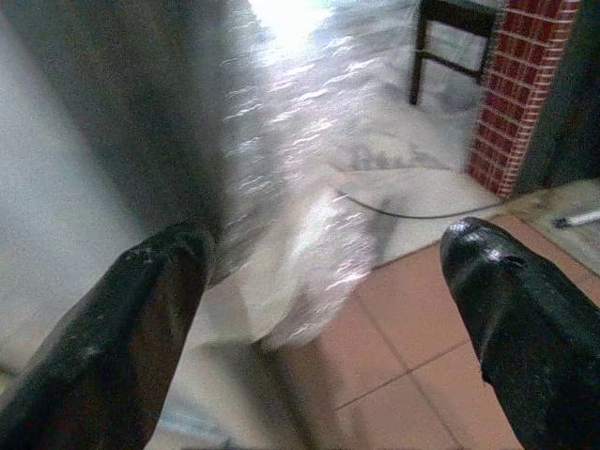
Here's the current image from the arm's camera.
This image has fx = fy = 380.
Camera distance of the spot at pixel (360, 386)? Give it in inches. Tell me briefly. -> From the viewpoint of this photo, the spot at pixel (360, 386) is 31.9 in away.
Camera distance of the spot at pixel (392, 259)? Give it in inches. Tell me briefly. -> From the viewpoint of this photo, the spot at pixel (392, 259) is 38.6 in away.
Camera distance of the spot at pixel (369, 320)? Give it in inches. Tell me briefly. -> From the viewpoint of this photo, the spot at pixel (369, 320) is 35.0 in away.
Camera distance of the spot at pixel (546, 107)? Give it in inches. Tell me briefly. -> From the viewpoint of this photo, the spot at pixel (546, 107) is 35.5 in away.
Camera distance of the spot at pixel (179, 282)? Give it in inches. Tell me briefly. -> From the viewpoint of this photo, the spot at pixel (179, 282) is 3.1 in away.
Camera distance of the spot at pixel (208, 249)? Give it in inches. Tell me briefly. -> From the viewpoint of this photo, the spot at pixel (208, 249) is 3.9 in away.
